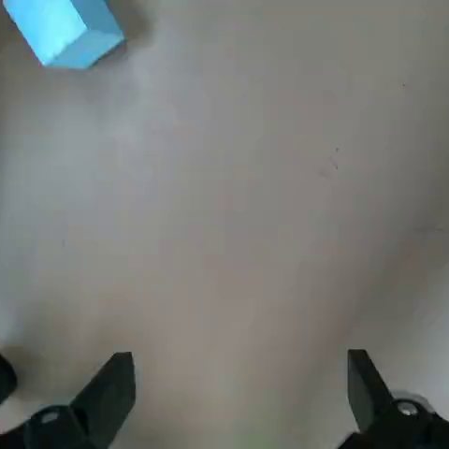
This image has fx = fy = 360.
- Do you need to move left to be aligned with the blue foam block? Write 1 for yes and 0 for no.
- 1
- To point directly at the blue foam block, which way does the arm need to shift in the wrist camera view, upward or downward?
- Up, in the camera frame.
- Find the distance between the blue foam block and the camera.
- Maybe 12.2 inches.
